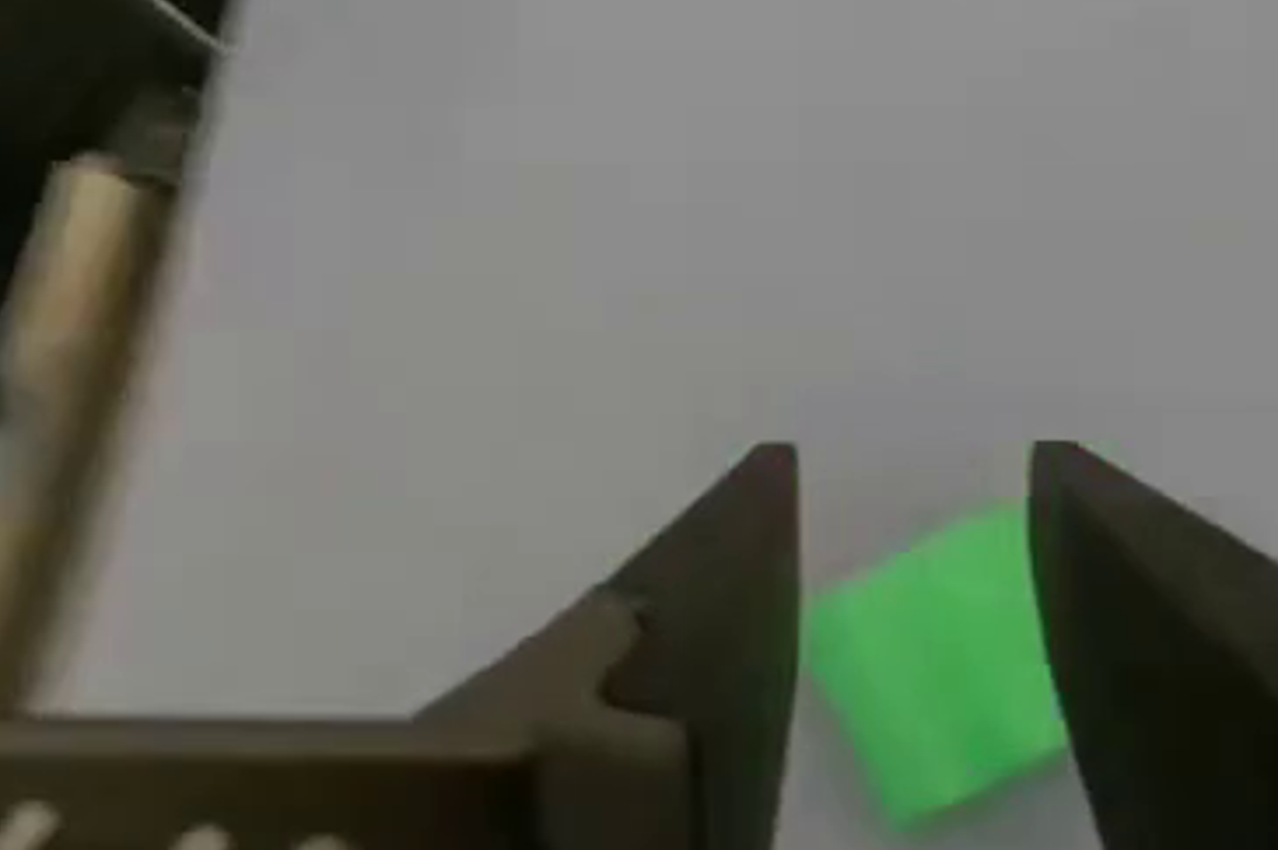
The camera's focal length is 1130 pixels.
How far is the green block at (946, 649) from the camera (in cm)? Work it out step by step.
Physical size ≈ 3.1 cm
Endpoints: (898, 557), (1013, 773)
Size in the image = √((1013 − 898)² + (773 − 557)²) = 245 px
Depth = focal length × physical size ÷ size in the image = 1130 × 3.1 ÷ 245 = 14.3 cm
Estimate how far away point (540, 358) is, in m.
0.188
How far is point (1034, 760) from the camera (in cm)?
14.8
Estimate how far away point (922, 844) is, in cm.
15.3
